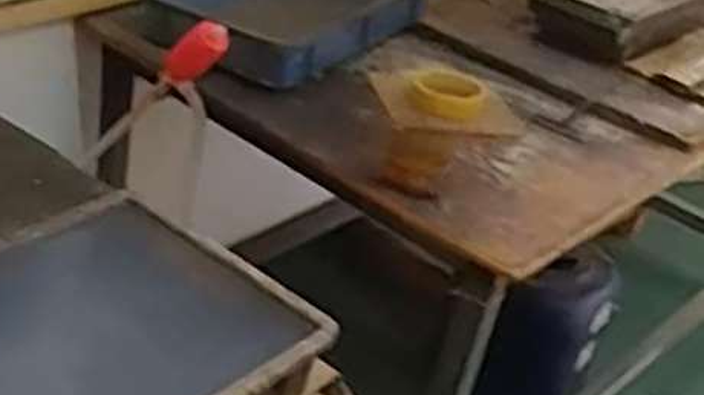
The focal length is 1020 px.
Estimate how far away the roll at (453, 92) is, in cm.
125.6
